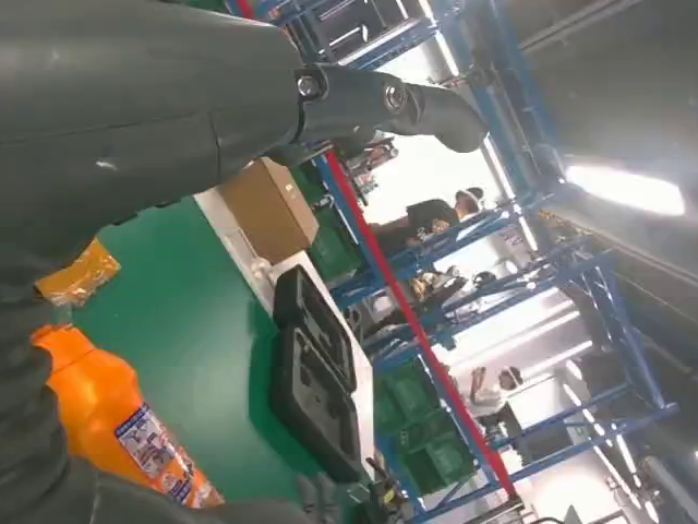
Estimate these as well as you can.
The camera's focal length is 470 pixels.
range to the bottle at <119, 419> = 14.2 inches.
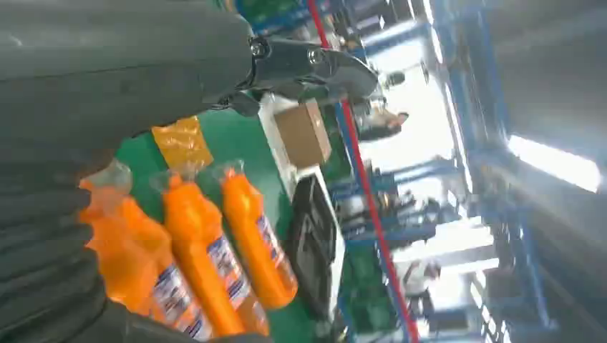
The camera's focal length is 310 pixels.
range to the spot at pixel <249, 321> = 16.1 inches.
